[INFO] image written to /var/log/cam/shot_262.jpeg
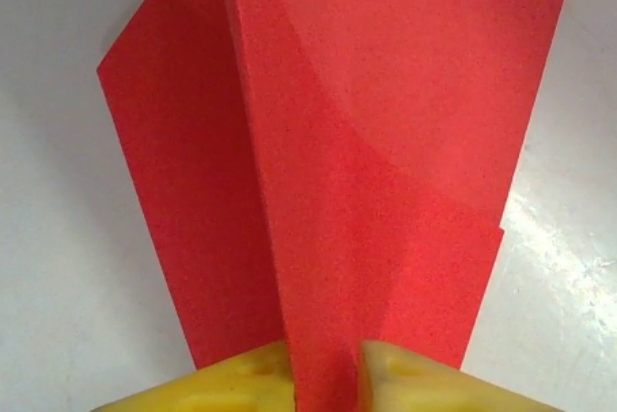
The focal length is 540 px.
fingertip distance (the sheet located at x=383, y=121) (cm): 5.5
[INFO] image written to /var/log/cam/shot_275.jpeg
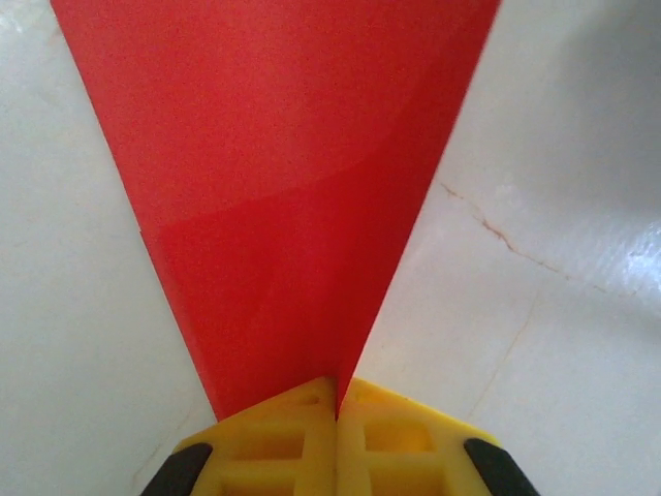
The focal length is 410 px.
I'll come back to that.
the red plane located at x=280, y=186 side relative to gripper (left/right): left
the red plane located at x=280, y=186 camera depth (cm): 9.2
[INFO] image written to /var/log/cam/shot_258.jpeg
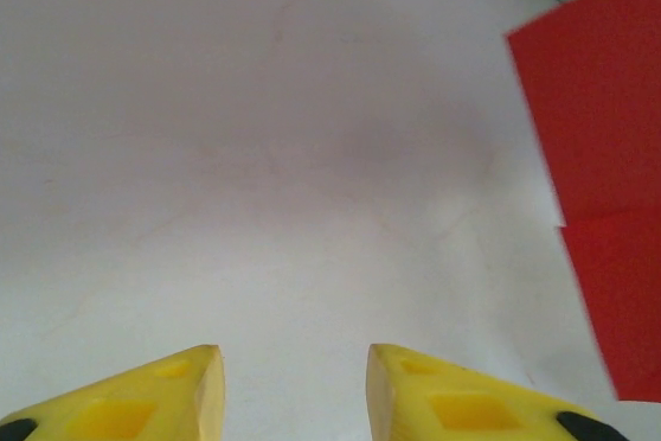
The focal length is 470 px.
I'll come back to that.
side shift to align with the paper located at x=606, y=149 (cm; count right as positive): +14.6
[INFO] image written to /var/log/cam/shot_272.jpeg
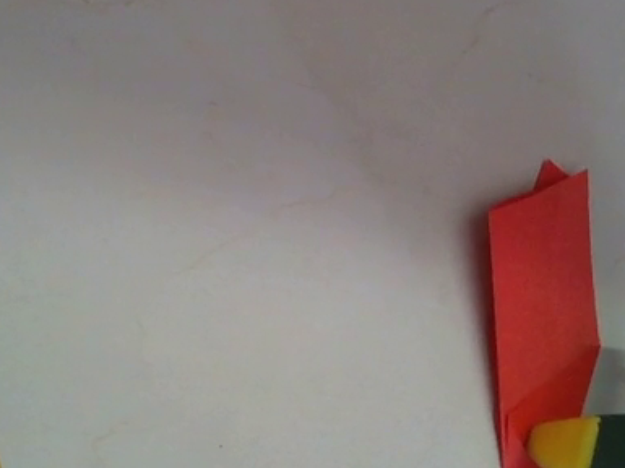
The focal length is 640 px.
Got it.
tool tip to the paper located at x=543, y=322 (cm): 26.5
